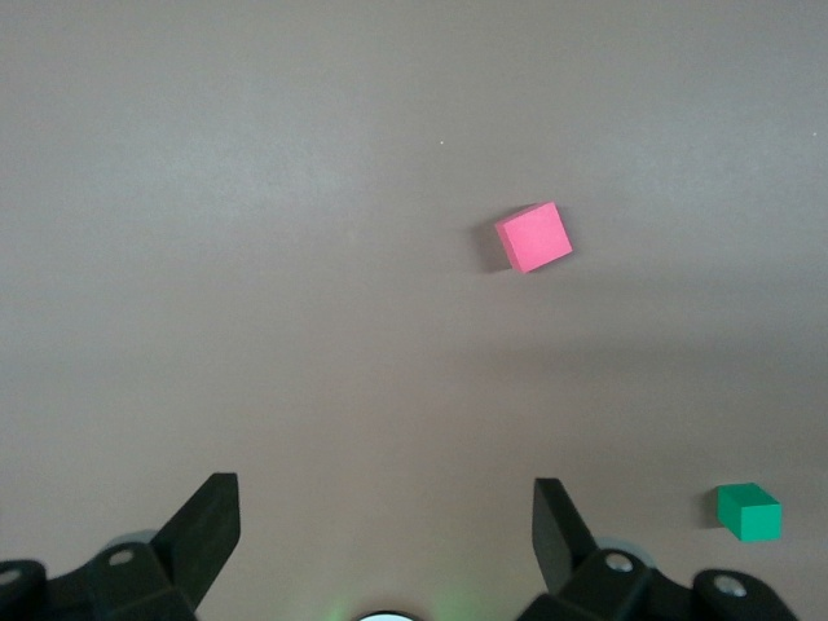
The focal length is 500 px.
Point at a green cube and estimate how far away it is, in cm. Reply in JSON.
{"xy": [749, 511], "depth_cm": 61.8}
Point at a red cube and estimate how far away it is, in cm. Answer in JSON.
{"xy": [534, 238], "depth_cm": 54.6}
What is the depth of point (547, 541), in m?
0.137
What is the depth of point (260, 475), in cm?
66.4
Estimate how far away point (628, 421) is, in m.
0.648
